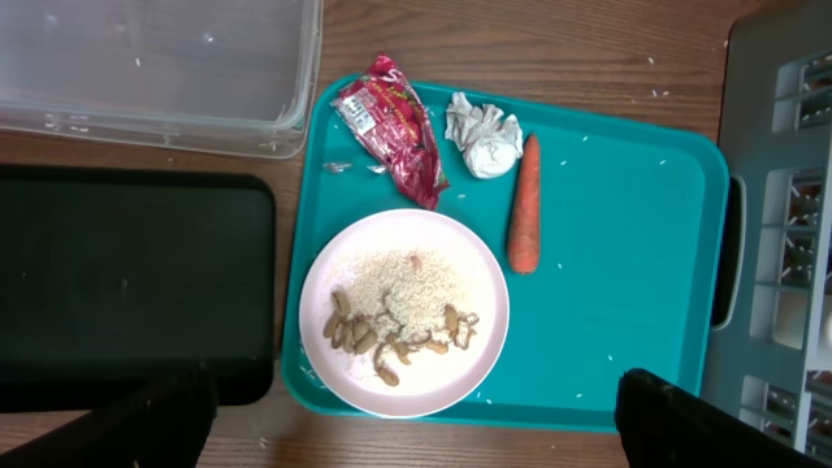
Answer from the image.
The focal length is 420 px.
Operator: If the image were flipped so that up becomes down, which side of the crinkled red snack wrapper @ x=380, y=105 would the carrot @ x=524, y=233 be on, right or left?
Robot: right
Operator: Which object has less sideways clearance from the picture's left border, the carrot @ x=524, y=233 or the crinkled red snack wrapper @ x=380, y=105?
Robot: the crinkled red snack wrapper
